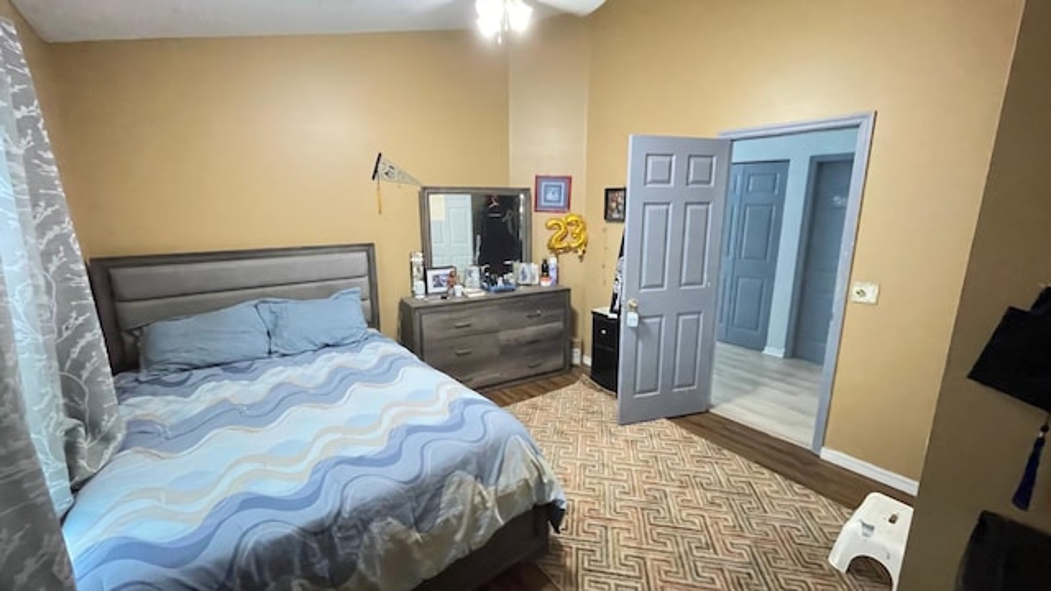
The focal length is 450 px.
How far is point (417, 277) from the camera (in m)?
3.682
